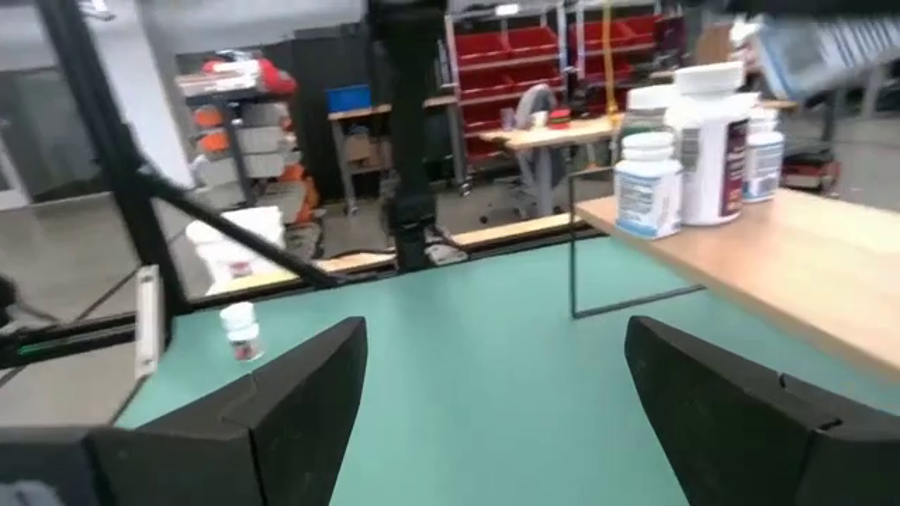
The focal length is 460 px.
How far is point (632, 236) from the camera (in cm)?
40.1
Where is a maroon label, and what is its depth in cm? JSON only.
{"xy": [736, 132], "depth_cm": 36.3}
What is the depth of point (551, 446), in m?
0.375
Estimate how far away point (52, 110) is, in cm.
404.8
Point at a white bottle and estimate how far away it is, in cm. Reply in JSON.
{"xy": [648, 169], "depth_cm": 36.9}
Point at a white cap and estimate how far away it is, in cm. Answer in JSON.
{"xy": [717, 78], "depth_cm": 35.5}
